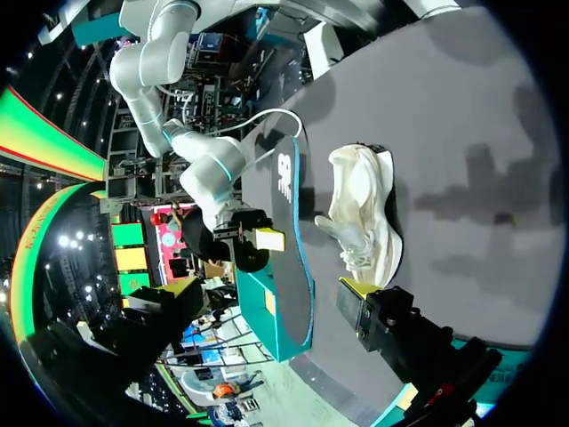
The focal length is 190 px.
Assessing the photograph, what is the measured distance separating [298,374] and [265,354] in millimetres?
887

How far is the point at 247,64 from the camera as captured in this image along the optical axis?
2721mm

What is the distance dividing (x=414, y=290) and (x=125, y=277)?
8.00 m

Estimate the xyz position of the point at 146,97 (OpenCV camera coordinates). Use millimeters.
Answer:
(-361, -316, 348)

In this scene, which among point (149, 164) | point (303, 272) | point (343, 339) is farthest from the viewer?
point (149, 164)

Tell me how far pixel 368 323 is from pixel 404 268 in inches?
12.12

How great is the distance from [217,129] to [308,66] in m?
1.51

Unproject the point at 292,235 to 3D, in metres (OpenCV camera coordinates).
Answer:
(0.016, 0.024, 0.197)

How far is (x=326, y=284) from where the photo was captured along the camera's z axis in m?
0.50

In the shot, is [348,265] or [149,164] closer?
[348,265]

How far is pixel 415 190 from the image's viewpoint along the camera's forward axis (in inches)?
10.55

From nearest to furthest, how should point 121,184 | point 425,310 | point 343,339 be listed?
point 425,310
point 343,339
point 121,184

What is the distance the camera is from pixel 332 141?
17.30 inches

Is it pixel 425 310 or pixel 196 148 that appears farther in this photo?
pixel 196 148

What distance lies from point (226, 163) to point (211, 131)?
2.21 m

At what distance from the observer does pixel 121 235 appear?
4987 mm

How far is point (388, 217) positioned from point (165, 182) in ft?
7.92

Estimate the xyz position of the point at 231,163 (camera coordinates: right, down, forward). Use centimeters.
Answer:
(-11.2, -12.0, 43.7)

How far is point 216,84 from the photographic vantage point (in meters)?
2.18

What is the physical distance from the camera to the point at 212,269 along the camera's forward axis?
2924mm

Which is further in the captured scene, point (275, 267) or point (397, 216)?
point (397, 216)

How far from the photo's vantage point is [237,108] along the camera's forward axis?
2.46 metres

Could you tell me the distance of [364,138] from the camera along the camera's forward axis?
13.93 inches
